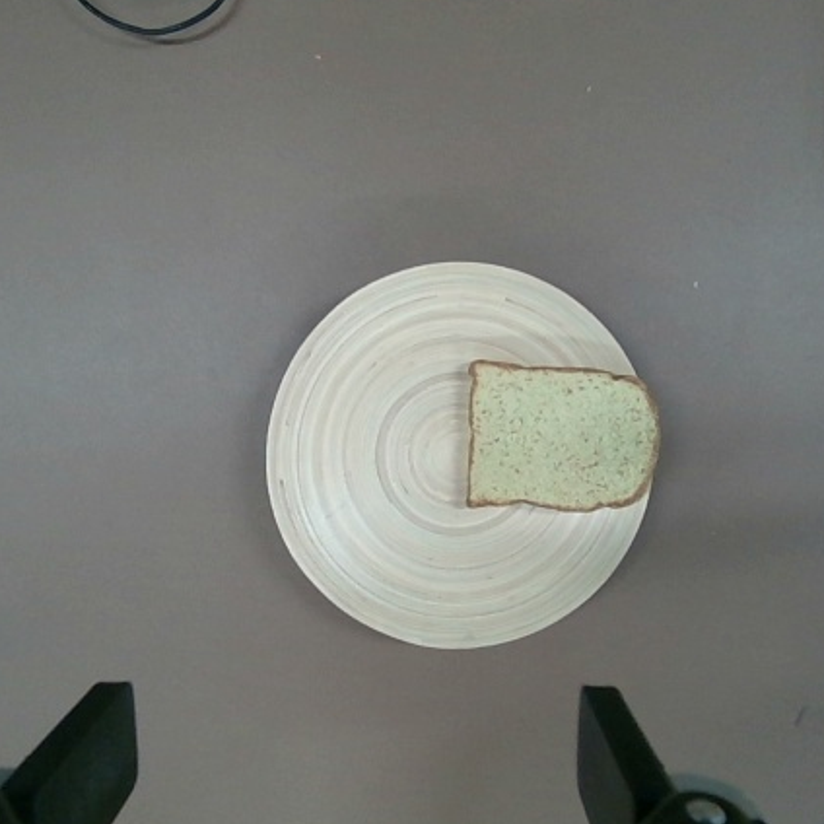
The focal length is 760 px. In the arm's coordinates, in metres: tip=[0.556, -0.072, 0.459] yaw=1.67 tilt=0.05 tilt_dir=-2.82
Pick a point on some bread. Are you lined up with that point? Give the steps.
Bread: at (564, 438)
Where the gripper would land: (399, 498)
Error right in the image ≈ 0.128 m
Error up in the image ≈ 0.049 m
Image right, in the arm's axes = (cos(yaw), sin(yaw)) = (cos(1.67), sin(1.67)) = (-0.099, 0.995)
Image up, in the arm's axes = (-sin(yaw), cos(yaw)) = (-0.995, -0.099)
Move = error right · image right + error up · image up = 0.128 · (-0.099, 0.995) + 0.049 · (-0.995, -0.099) = (-0.061, 0.123) m
Target = tip + move = (0.556, -0.072) + (-0.061, 0.123) = (0.495, 0.051) m
Distance to move = √((-0.061)² + 0.123²) = 0.137 m
Lined up (within 0.02 m)? 0.137 ≥ 0.02, so no
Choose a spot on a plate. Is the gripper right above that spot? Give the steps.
Plate: at (379, 525)
Where the gripper would land: (399, 498)
Error right in the image ≈ -0.015 m
Error up in the image ≈ -0.022 m
Image right, in the arm's axes = (cos(yaw), sin(yaw)) = (cos(1.67), sin(1.67)) = (-0.099, 0.995)
Image up, in the arm's axes = (-sin(yaw), cos(yaw)) = (-0.995, -0.099)
Move = error right · image right + error up · image up = -0.015 · (-0.099, 0.995) + (-0.022) · (-0.995, -0.099) = (0.023, -0.013) m
Target = tip + move = (0.556, -0.072) + (0.023, -0.013) = (0.579, -0.085) m
Distance to move = √(0.023² + (-0.013)²) = 0.026 m
Lined up (within 0.02 m)? 0.026 ≥ 0.02, so no
